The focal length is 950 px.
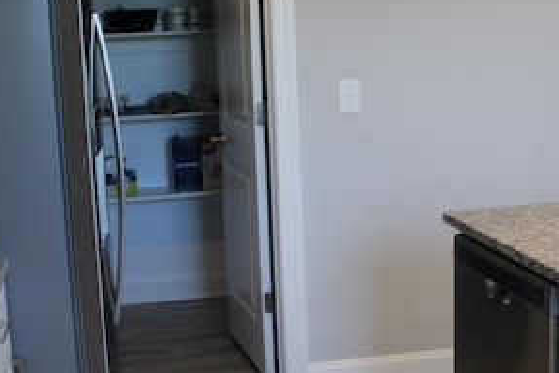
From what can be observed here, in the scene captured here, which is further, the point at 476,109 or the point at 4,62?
the point at 476,109

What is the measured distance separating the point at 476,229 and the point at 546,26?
157cm

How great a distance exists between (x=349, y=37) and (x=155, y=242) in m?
2.10

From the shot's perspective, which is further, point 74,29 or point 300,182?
point 300,182

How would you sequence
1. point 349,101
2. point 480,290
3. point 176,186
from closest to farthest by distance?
point 480,290
point 349,101
point 176,186

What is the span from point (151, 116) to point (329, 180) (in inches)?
63.6

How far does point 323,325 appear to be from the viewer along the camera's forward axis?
3689 millimetres

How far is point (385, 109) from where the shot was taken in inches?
142

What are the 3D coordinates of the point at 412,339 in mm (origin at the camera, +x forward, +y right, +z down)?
(3750, 530, 606)

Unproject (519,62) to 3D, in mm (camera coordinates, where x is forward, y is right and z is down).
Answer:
(3663, 937, -484)

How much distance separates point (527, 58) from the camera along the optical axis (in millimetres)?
3666

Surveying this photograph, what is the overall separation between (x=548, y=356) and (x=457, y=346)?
1.76 ft

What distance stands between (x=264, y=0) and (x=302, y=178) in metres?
0.67

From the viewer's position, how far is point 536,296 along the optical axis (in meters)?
2.06

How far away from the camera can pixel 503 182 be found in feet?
12.2

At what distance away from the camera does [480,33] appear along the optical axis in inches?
143

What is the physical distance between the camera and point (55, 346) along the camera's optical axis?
8.05ft

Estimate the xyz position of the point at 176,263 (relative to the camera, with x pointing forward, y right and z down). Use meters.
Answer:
(5.25, -0.55, 0.42)

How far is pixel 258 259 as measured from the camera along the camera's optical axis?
3823 millimetres

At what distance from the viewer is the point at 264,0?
3.52 meters

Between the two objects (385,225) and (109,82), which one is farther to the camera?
(385,225)

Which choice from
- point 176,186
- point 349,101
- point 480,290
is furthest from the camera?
point 176,186

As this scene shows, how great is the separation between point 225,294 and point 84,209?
2889 millimetres
